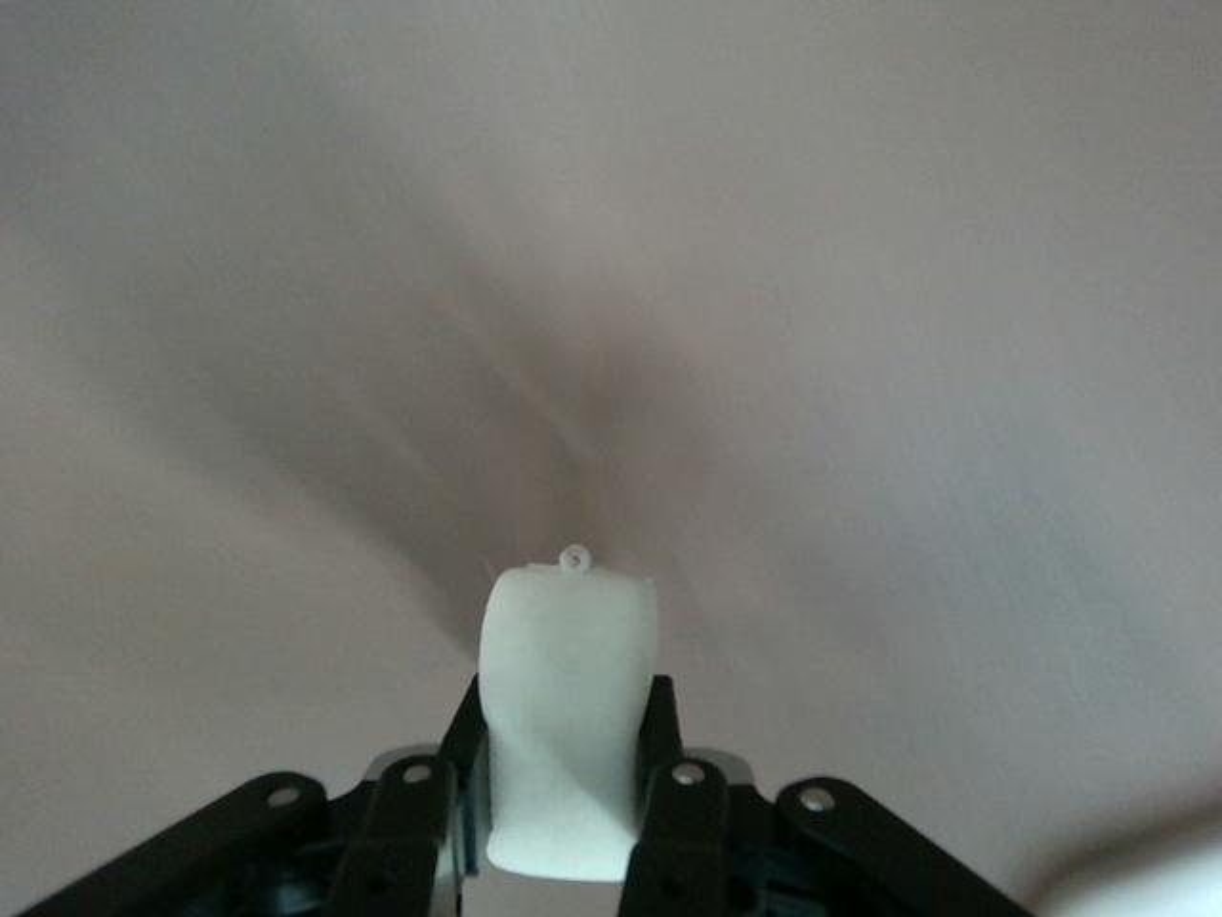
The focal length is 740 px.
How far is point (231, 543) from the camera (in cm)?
19.2
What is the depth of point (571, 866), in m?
0.138
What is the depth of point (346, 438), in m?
0.179
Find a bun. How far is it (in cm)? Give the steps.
Pixel: (564, 669)
Opposite edges: (482, 706), (639, 719)
Span in pixels = √((639 − 482)² + (719 − 706)²) = 158 px
True span ≈ 3.0 cm
Distance from the camera = focal length × true span ÷ span in pixels = 740 × 3.0 ÷ 158 = 14.1 cm
